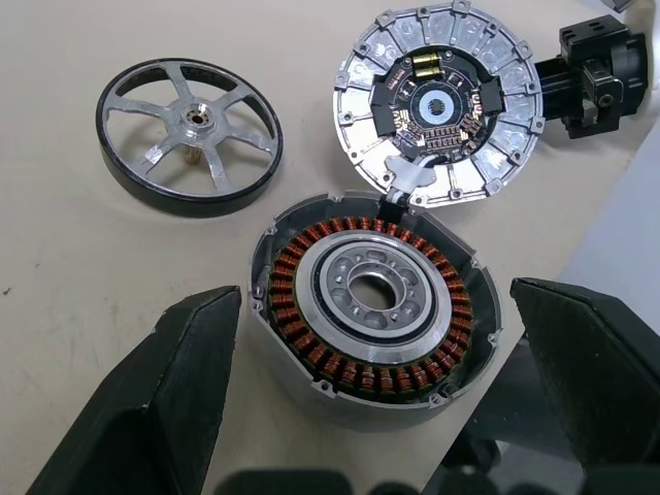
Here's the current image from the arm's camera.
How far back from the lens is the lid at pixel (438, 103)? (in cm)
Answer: 17.4
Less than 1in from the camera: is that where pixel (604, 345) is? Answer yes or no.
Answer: no
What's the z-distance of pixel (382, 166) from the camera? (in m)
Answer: 0.170
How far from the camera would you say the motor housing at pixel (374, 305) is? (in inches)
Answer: 5.8
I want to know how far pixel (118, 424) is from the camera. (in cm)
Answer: 5.6
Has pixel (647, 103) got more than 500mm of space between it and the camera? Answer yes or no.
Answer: no
